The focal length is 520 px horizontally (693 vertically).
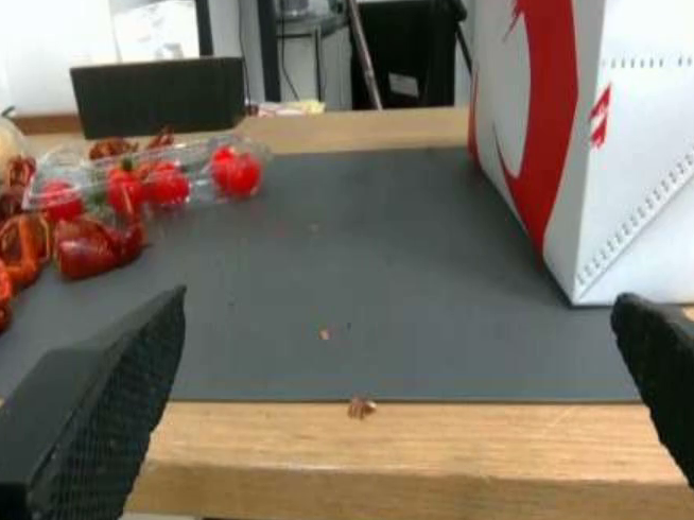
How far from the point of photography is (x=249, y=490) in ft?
0.69

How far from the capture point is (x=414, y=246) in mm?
367

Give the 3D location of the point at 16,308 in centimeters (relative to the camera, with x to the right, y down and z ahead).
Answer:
(-21.1, 2.3, 32.8)

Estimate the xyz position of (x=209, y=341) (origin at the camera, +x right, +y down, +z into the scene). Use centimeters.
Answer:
(-7.6, 3.4, 28.4)

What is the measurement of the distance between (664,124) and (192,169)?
0.39 m

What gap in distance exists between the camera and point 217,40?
104.5 centimetres

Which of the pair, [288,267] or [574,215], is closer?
[574,215]

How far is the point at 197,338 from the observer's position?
28.9 cm

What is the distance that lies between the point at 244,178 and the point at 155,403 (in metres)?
0.39

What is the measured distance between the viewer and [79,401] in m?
0.08

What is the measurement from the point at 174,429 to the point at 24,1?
0.82 metres

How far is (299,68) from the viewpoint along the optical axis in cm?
189.7

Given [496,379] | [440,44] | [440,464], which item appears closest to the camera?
[440,464]

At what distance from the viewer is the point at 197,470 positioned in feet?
0.70

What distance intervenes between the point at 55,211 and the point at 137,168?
7.7 cm

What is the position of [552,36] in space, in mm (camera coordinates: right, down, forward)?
(112, -91, 282)

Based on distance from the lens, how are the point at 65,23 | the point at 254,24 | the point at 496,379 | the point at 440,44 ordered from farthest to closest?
1. the point at 440,44
2. the point at 254,24
3. the point at 65,23
4. the point at 496,379

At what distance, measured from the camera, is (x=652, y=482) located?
17.9 centimetres

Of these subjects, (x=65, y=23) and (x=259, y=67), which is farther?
(x=259, y=67)

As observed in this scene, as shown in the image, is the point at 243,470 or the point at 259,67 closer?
the point at 243,470

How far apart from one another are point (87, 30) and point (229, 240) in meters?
0.59

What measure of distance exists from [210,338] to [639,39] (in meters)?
0.24

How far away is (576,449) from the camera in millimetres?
196
